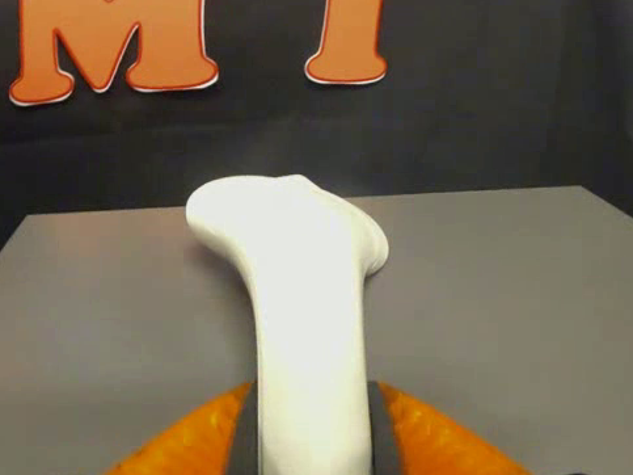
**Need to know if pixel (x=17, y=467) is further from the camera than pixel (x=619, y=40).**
No

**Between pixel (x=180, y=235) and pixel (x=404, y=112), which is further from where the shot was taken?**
Pixel (x=404, y=112)

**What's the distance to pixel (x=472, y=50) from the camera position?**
32.0 in

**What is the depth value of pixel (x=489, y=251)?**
11.9 in

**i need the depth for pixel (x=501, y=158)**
39.4 in

